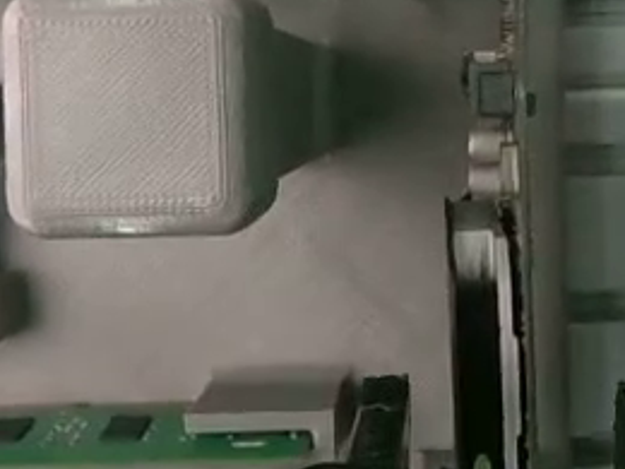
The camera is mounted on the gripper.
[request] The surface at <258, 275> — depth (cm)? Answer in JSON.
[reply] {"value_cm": 25.6}
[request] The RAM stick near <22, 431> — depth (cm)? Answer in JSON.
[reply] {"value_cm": 25.5}
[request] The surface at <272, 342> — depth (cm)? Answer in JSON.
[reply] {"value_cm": 25.8}
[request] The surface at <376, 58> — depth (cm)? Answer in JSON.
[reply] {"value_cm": 24.4}
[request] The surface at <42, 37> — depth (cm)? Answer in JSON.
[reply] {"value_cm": 11.1}
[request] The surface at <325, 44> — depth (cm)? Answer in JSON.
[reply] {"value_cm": 24.5}
